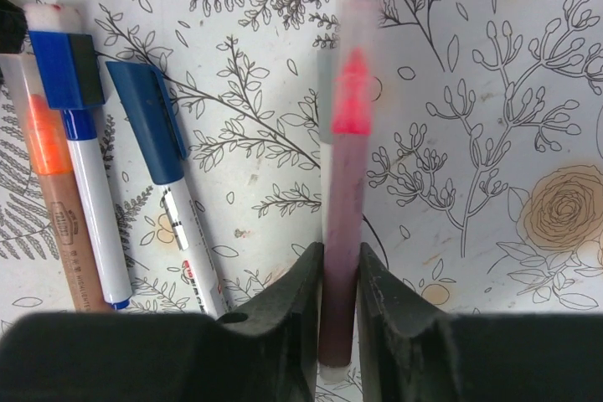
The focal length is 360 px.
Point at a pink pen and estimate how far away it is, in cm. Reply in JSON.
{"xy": [351, 104], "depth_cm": 11.7}
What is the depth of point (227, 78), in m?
0.125
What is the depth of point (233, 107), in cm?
12.9
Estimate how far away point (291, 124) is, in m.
0.132
